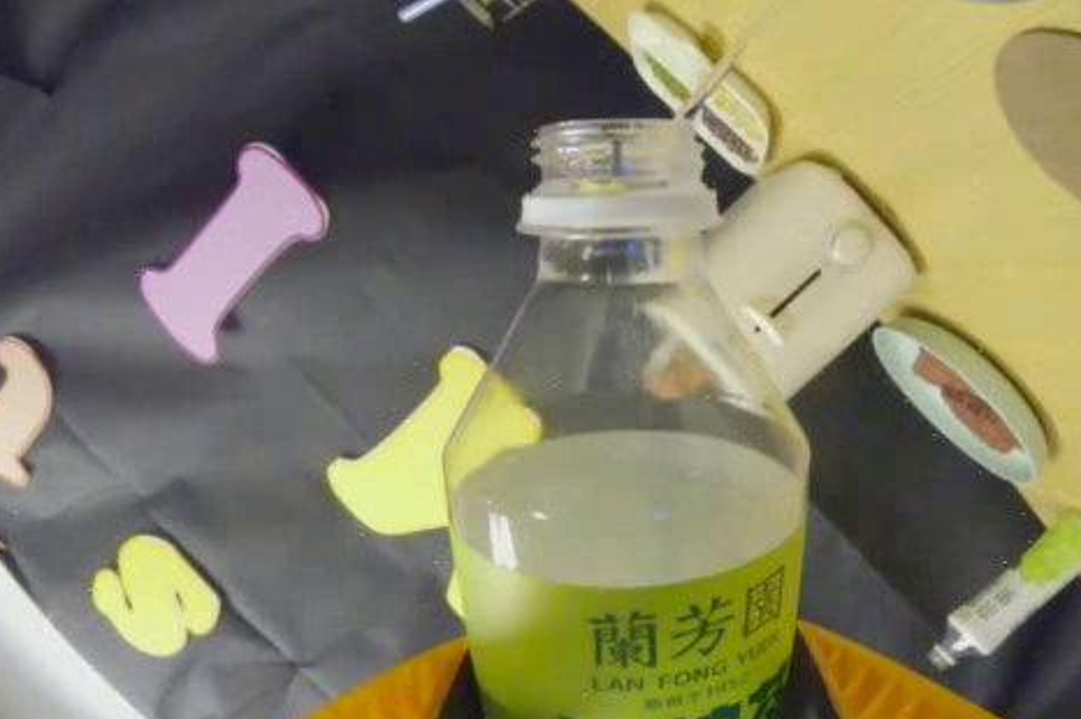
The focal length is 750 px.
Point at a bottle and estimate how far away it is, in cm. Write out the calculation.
Pixel: (625, 458)
Opposite edges: (453, 523), (801, 523)
Size in pixels = 801 − 453 = 348 px
Actual size ≈ 5.3 cm
Distance from the camera = focal length × actual size / size in pixels = 750 × 5.3 / 348 = 11.4 cm
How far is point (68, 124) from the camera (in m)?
0.79
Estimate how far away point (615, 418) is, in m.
0.11
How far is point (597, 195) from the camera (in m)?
0.11
